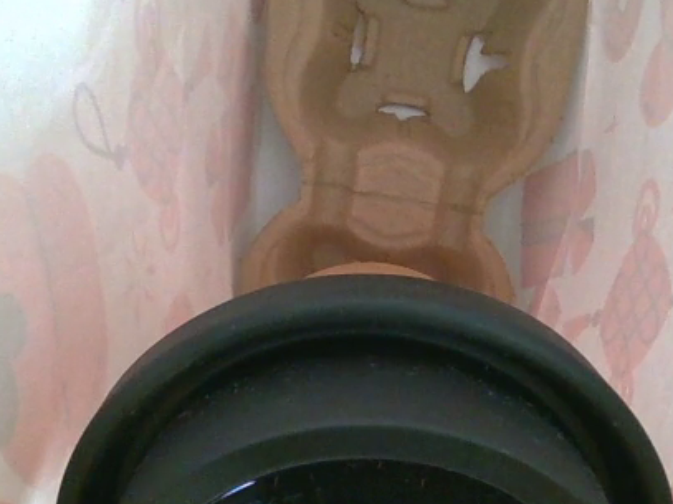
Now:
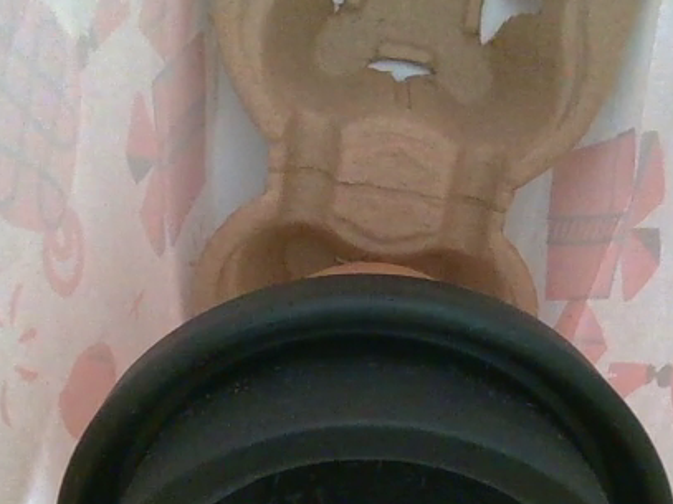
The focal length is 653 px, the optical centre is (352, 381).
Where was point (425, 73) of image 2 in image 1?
[422, 114]
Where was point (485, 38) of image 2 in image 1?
[467, 88]
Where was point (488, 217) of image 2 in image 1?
[470, 219]
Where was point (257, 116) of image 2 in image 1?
[294, 144]
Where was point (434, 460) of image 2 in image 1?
on the gripper
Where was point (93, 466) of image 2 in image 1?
on the gripper
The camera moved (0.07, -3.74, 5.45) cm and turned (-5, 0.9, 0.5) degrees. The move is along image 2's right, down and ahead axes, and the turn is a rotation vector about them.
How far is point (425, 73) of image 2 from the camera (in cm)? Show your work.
Match in image 1: (422, 114)
Lens distortion: small
Corrected for the turn = (422, 114) rotated by (5, -0.9, -0.5) degrees = (412, 45)
Disparity in y = 45 - 73 = -28 px
Pixels from centre = 45 - 381 = -336 px
Depth = (focal length · move down - pixels from centre · move ahead) / disparity = (653 · (-3.74) - (-336) · 5.45) / (-28) = (-2442.22 - (-1831.2)) / (-28) = -611.02 / (-28) = 21.8 cm
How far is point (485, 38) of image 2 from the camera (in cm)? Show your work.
Match in image 1: (467, 88)
Lens distortion: small
Corrected for the turn = (467, 88) rotated by (5, -0.9, -0.5) degrees = (458, 16)
Disparity in x = 458 - 485 = -27 px
Pixels from centre = 458 - 352 = 106 px
Depth = (focal length · move right - pixels from centre · move ahead) / disparity = (653 · 0.07 - 106 · 5.45) / (-27) = (45.71 - 577.7) / (-27) = -531.99 / (-27) = 19.7 cm
